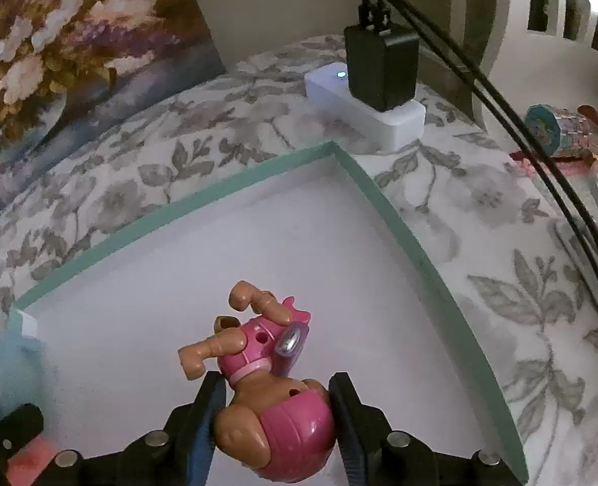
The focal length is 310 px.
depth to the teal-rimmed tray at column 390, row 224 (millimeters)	176
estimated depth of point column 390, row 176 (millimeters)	222
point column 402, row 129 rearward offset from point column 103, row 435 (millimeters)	87
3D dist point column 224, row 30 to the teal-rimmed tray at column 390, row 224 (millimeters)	385
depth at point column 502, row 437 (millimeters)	106
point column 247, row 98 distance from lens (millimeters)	310
